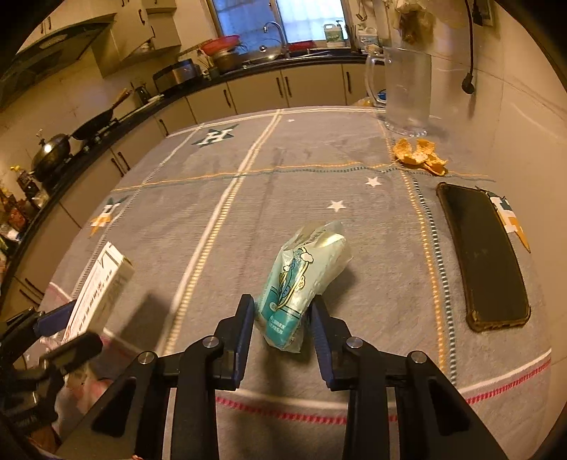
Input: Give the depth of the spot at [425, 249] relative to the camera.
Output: 154 millimeters
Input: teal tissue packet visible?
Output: yes
